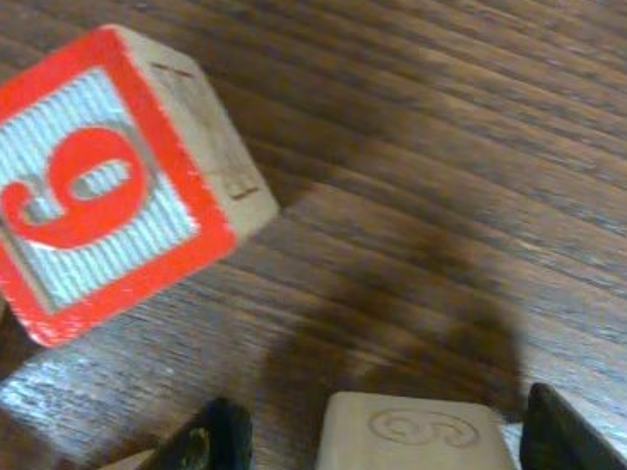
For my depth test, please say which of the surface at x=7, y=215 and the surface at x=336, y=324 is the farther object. The surface at x=336, y=324.
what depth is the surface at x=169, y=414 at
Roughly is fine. 0.11 m.
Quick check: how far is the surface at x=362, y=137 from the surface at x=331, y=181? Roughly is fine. 0.01 m.
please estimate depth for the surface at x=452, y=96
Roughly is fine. 0.09 m.
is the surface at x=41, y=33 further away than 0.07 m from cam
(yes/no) Yes.
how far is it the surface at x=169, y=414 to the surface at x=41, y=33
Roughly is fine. 0.07 m.
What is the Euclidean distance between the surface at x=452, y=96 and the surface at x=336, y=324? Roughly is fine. 0.04 m.
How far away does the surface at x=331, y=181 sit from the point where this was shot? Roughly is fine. 0.09 m.
